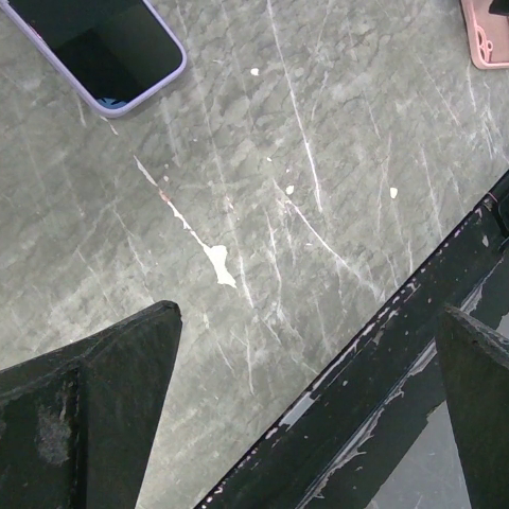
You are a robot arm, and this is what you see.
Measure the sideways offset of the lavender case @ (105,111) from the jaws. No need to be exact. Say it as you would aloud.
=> Left: fourteen centimetres
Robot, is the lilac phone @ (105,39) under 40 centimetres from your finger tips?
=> Yes
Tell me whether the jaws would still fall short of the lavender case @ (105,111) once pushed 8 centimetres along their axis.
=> Yes
